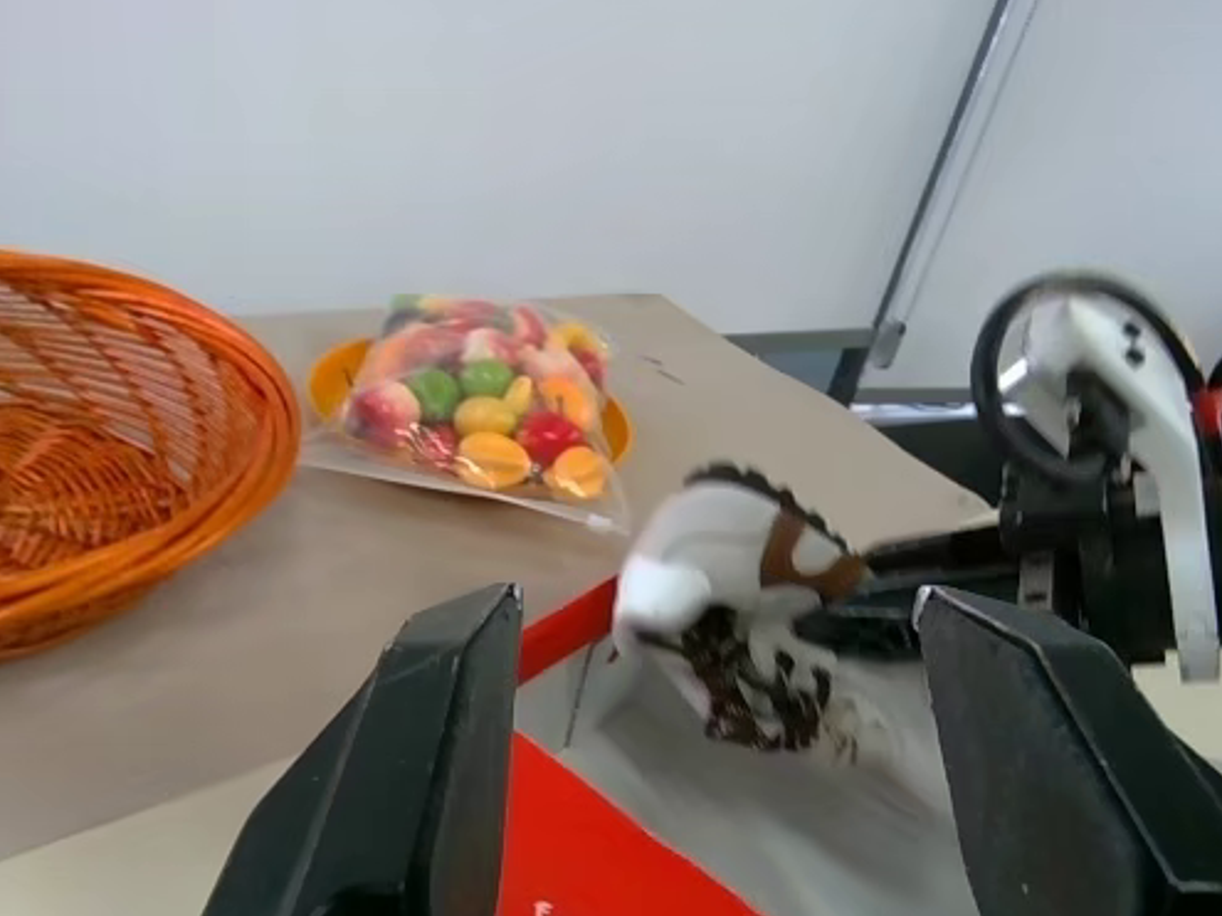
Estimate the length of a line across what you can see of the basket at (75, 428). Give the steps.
True size: about 13.7 cm
Endpoints: (75, 262), (75, 633)
Apparent size = 633 - 262 = 371 px
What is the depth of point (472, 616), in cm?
8.7
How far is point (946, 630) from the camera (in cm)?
9.9
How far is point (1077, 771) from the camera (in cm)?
6.9
